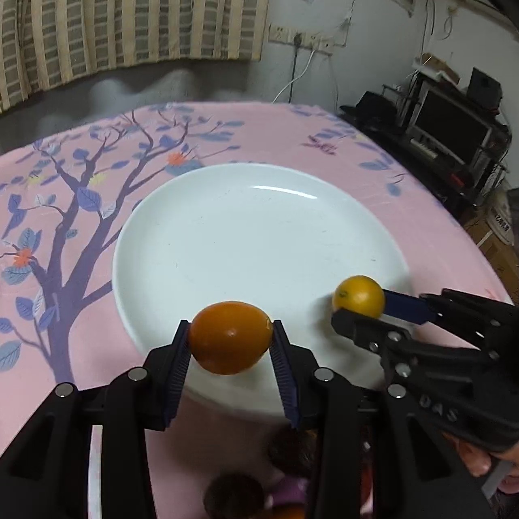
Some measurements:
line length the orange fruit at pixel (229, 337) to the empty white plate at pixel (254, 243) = 14 centimeters
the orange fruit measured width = 4 centimeters
